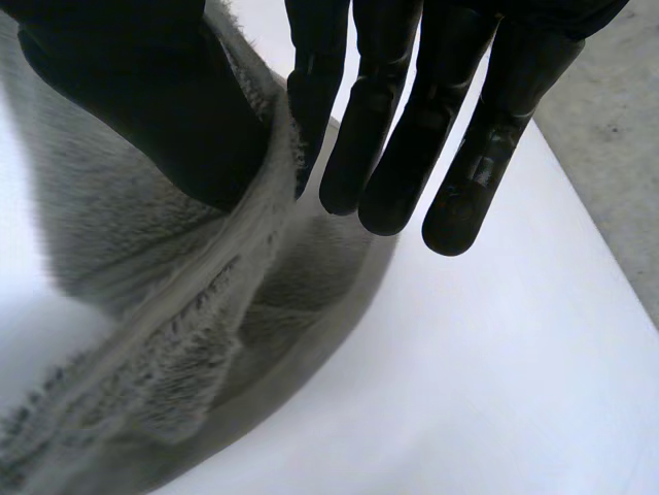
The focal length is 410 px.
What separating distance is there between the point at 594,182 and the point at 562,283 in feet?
0.573

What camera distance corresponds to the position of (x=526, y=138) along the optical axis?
570 millimetres

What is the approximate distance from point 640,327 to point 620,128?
0.871 ft

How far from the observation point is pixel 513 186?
20.29 inches

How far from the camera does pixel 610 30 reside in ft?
1.683

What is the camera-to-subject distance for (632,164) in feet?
1.733

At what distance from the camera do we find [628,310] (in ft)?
1.757

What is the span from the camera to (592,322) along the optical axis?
496 mm

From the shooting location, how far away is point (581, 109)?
0.556 meters

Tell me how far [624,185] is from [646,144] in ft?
0.181

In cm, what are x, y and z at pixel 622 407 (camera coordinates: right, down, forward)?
(34.6, 19.1, 46.8)

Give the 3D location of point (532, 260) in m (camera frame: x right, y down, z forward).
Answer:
(0.248, 0.019, 0.483)

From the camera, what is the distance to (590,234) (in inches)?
22.00

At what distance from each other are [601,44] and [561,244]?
0.871 ft

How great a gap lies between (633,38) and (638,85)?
0.185ft

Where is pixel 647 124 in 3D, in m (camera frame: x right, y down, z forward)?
(0.406, -0.151, 0.508)

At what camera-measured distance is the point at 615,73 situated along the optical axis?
1.703 ft

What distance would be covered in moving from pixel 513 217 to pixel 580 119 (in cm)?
20.1
